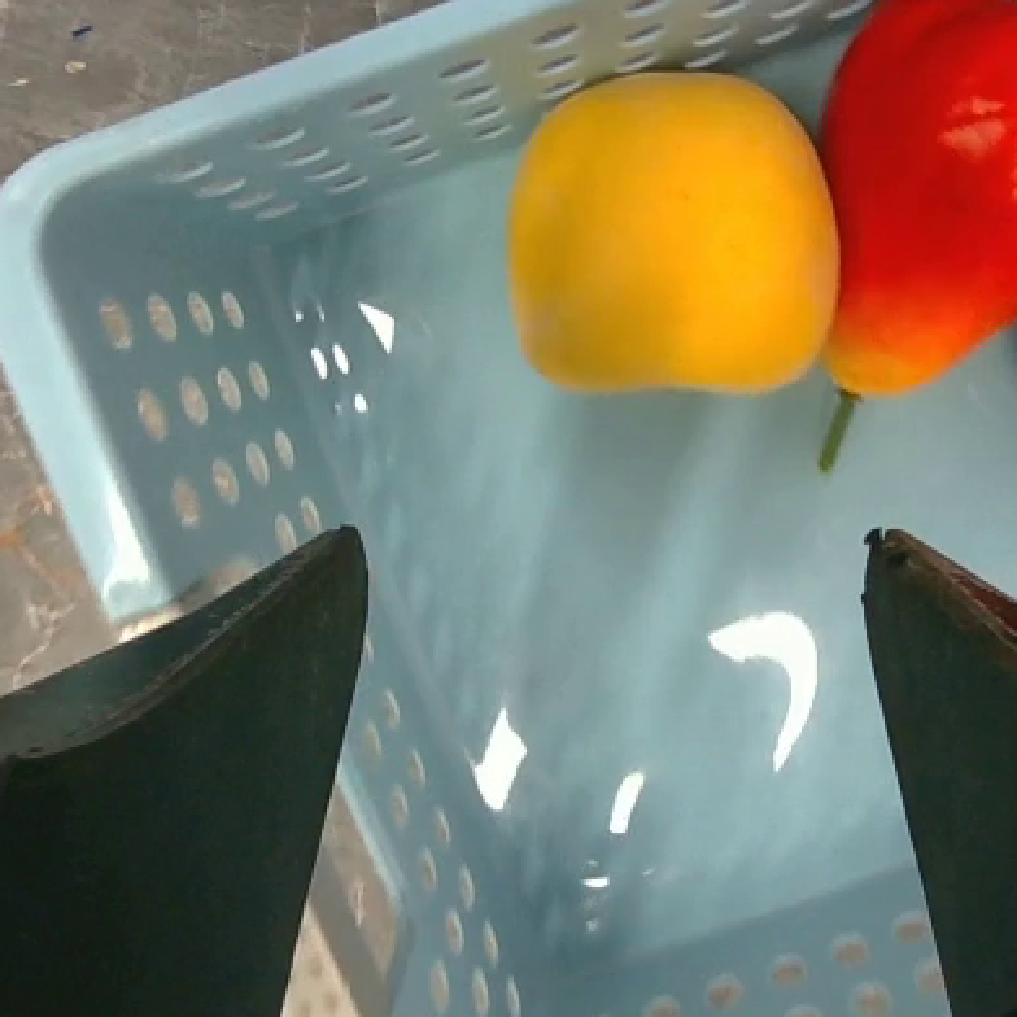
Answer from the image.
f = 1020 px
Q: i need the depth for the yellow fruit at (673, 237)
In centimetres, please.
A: 16.5
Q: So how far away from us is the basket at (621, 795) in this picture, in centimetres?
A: 24.0
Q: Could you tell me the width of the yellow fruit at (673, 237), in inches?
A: 2.2
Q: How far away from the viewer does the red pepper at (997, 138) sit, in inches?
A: 6.5
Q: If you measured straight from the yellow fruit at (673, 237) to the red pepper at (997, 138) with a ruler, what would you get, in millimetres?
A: 56
